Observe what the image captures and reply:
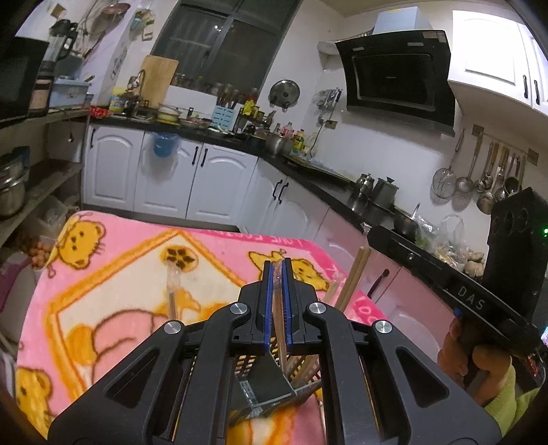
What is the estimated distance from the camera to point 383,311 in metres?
0.547

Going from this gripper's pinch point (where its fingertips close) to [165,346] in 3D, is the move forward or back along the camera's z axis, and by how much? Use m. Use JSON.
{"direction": "back", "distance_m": 0.076}

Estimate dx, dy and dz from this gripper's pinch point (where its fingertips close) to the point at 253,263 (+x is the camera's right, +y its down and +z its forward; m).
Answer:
(-0.051, 0.080, 0.396)

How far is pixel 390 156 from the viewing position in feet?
3.781

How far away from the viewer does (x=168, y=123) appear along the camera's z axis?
1130 mm

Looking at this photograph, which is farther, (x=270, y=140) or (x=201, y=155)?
(x=270, y=140)

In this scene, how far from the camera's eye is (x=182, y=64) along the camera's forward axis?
1431 millimetres

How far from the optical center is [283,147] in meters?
1.518

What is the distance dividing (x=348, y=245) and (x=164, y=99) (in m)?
1.769

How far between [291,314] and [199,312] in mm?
317

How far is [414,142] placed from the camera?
1.001 m

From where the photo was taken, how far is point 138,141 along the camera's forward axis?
1.077 m

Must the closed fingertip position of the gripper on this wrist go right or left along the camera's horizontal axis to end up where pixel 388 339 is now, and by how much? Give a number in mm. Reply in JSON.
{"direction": "right", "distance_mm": 40}

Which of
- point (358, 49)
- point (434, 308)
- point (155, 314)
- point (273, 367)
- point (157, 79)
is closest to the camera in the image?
point (273, 367)

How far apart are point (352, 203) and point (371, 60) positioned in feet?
3.339

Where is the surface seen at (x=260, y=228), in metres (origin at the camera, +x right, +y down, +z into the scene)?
(-0.086, 0.062, 1.342)

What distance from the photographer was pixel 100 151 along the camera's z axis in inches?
38.28

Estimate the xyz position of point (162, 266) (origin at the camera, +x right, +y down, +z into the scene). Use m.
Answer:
(-0.233, 0.102, 0.392)

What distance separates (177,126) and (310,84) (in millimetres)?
1441

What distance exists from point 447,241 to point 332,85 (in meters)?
1.780

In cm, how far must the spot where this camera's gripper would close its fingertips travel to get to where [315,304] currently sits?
5.4

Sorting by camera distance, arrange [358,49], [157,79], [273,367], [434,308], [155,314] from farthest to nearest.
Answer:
[157,79] > [358,49] > [434,308] > [155,314] > [273,367]

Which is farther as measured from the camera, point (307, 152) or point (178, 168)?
point (307, 152)

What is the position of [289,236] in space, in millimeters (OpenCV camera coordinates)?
(78, 92, 1057)

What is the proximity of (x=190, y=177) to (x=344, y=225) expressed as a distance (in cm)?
106.4

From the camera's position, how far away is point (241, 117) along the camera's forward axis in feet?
5.674

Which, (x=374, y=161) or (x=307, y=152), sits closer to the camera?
(x=374, y=161)
